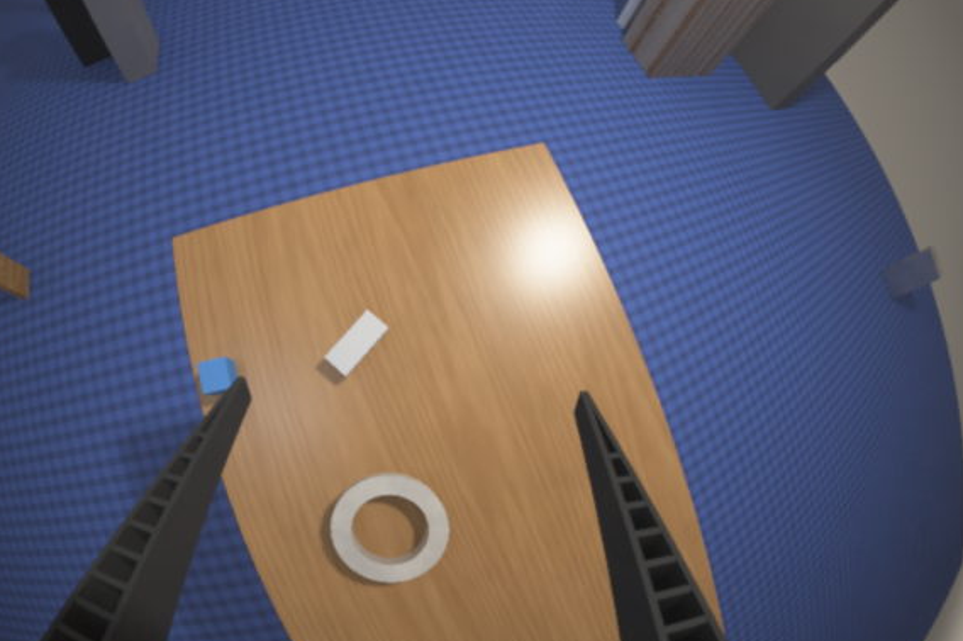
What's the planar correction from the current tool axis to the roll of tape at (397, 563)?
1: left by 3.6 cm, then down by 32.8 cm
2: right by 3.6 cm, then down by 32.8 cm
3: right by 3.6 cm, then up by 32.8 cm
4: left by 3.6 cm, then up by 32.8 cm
1
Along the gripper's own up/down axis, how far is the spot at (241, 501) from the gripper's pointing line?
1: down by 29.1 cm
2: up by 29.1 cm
1
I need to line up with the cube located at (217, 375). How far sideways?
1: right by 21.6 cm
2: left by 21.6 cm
2
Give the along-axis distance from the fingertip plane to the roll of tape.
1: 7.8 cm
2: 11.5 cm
1
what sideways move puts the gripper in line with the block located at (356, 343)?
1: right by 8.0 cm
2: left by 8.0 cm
2
